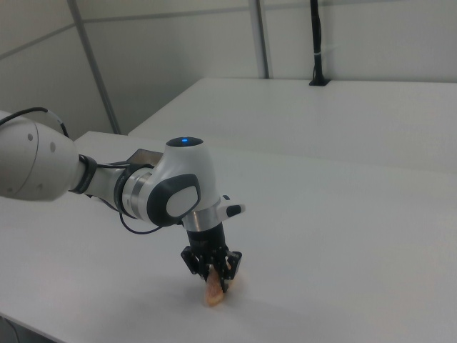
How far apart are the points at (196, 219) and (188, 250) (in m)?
0.132
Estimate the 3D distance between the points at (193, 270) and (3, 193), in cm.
47.9
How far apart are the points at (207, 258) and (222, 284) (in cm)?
7.0
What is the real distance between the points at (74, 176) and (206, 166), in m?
0.260
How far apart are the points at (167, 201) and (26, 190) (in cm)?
23.6
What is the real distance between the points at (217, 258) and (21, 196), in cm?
44.0
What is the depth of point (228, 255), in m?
0.893
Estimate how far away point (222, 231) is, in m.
0.884
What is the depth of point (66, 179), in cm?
58.7
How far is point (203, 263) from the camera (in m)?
0.914
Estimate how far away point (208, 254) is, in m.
0.903
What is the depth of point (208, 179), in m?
0.807
